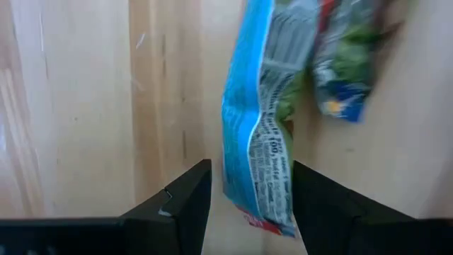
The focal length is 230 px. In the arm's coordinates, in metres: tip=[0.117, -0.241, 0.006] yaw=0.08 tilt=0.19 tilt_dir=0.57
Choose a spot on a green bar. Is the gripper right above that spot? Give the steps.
Green bar: pixel (347, 57)
Going straight down, the gripper lands at: (249, 170)
Gap right in the picture ≈ 0.043 m
Gap up in the picture ≈ 0.052 m
Picture right, in the arm's axes = (cos(yaw), sin(yaw)) = (cos(0.08), sin(0.08)) = (0.997, 0.080)
Picture up, in the arm's axes = (-sin(yaw), cos(yaw)) = (-0.080, 0.997)
Move = gap right * picture right + gap up * picture up = 0.043 * (0.997, 0.080) + 0.052 * (-0.080, 0.997) = (0.039, 0.055) m
Target = tip + move = (0.117, -0.241) + (0.039, 0.055) = (0.156, -0.186) m
Distance to move = sqrt(0.039^2 + 0.055^2) = 0.067 m
Lined up (within 0.02 m)? 0.067 >= 0.02, so no
